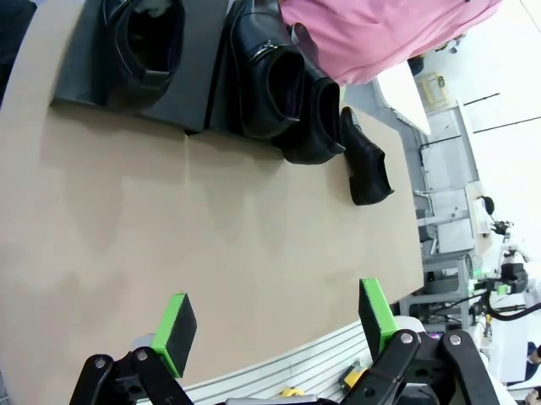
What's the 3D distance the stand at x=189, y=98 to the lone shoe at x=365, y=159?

482 millimeters

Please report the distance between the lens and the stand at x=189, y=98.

393 millimeters

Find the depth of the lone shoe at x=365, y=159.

729 millimeters

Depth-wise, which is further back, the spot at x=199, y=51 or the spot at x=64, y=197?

the spot at x=199, y=51

